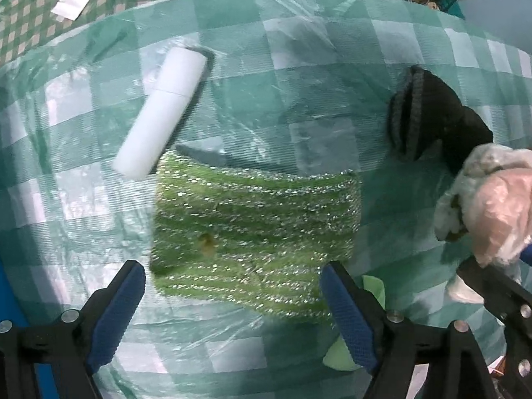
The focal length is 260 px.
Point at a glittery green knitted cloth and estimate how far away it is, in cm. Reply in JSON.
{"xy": [255, 233], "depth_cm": 11.9}
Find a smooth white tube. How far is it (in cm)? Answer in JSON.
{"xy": [164, 114], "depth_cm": 11.5}
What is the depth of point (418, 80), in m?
0.100
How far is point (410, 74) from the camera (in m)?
0.113
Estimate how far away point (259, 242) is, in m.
0.120
